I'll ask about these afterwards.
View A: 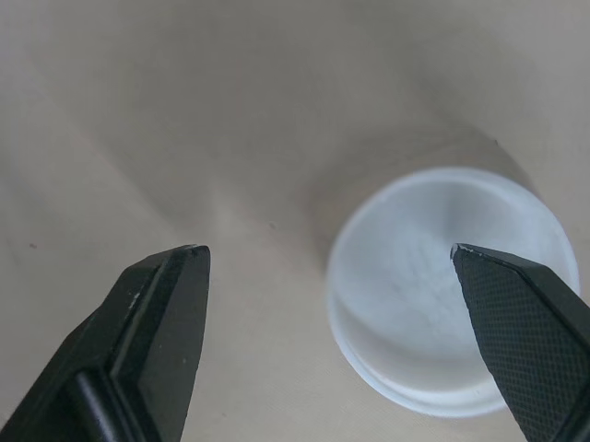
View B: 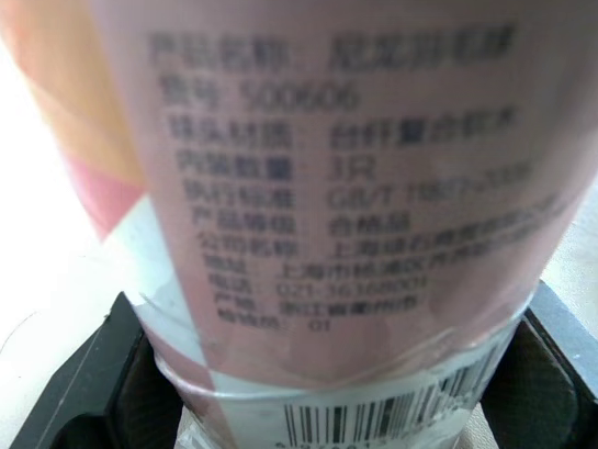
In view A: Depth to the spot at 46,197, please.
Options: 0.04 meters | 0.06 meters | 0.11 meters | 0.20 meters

0.11 meters

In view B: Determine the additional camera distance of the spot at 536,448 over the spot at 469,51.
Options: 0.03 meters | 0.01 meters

0.03 meters

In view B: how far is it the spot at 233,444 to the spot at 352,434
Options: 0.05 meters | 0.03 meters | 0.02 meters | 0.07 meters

0.02 meters

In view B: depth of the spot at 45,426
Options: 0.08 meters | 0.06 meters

0.06 meters

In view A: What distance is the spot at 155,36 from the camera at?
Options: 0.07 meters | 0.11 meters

0.11 meters

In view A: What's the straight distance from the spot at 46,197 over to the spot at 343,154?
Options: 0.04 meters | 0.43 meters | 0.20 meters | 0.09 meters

0.09 meters

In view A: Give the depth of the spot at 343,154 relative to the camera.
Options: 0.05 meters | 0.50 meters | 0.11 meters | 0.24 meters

0.11 meters

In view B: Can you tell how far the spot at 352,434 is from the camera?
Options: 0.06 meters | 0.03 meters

0.06 meters

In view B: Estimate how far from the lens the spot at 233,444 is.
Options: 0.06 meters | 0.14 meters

0.06 meters

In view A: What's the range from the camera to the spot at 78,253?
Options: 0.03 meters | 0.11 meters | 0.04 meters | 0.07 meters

0.11 meters

